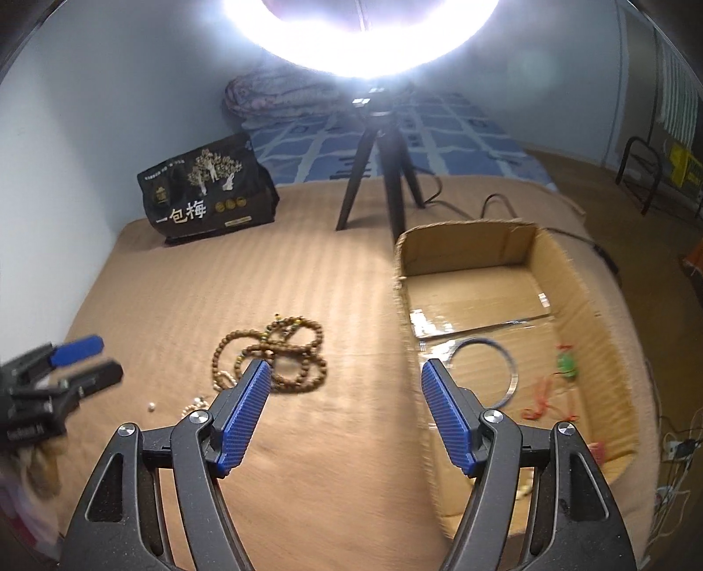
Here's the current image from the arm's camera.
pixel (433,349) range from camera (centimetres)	22.9
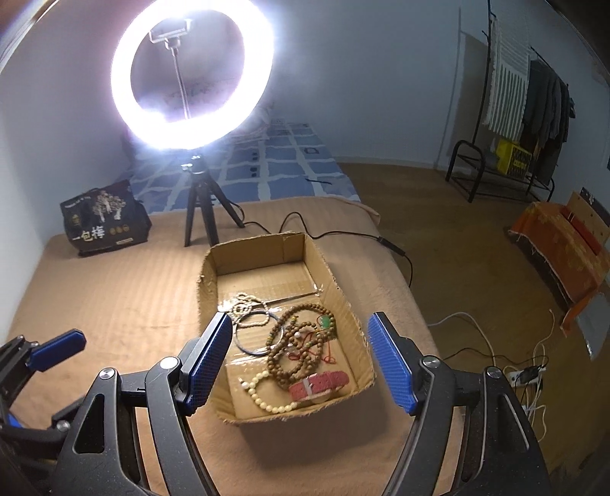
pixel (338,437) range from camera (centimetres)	20.8
